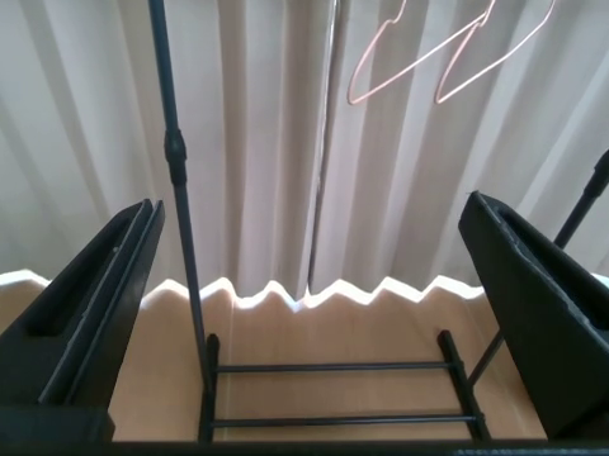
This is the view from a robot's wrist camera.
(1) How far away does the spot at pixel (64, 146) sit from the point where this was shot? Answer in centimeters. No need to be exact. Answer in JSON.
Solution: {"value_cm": 107}
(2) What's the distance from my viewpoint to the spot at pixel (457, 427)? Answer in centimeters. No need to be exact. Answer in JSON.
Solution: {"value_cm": 119}
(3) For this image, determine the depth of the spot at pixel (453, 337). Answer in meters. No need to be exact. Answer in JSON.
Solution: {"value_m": 1.42}
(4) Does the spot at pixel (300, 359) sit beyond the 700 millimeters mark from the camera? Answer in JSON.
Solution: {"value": true}
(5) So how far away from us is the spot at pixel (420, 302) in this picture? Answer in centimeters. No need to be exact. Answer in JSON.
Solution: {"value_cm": 153}
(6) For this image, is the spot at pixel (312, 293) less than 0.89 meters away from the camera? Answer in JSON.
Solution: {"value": false}
